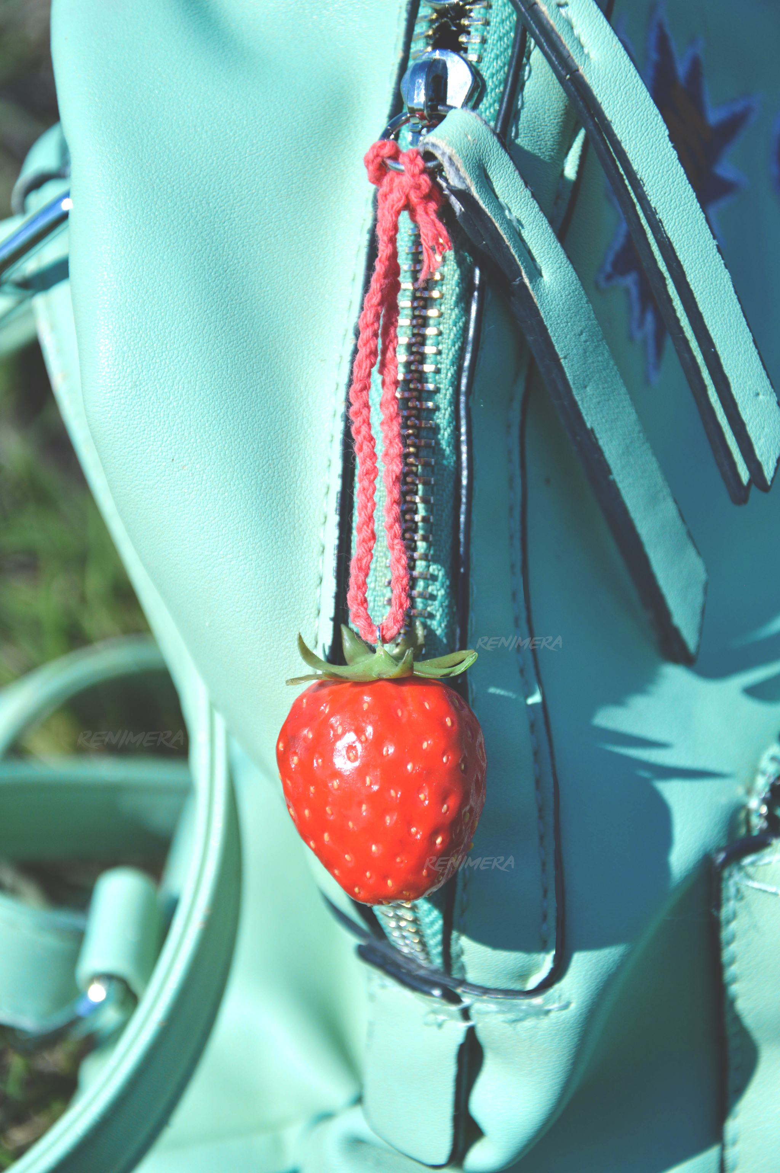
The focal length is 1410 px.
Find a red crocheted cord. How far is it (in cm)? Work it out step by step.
Position in the image: (386, 350)
Edge pixels: (368, 642), (400, 149)
Size in pixels = sqrt((400 - 368)**2 + (642 - 149)**2) = 494 px
Real size ~ 7.4 cm
Depth = focal length * real size / size in pixels = 1410 * 7.4 / 494 = 21.1 cm
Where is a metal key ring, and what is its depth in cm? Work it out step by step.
Position in the image: (397, 130)
Edge pixels: (385, 165), (437, 106)
Size in pixels = sqrt((437 - 385)**2 + (165 - 106)**2) = 79 px
Real size ~ 1.2 cm
Depth = focal length * real size / size in pixels = 1410 * 1.2 / 79 = 21.4 cm
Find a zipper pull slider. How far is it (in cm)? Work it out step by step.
Position in the image: (438, 88)
Edge pixels: (406, 120), (465, 59)
Size in pixels = sqrt((465 - 406)**2 + (120 - 59)**2) = 85 px
Real size ~ 1.3 cm
Depth = focal length * real size / size in pixels = 1410 * 1.3 / 85 = 21.6 cm
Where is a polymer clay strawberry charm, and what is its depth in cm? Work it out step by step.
Position in the image: (382, 698)
Edge pixels: (382, 903), (388, 141)
Size in pixels = sqrt((388 - 382)**2 + (903 - 141)**2) = 762 px
Real size ~ 11.1 cm
Depth = focal length * real size / size in pixels = 1410 * 11.1 / 762 = 20.5 cm
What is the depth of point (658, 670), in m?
0.251
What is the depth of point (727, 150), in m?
0.263
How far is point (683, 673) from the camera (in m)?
0.253
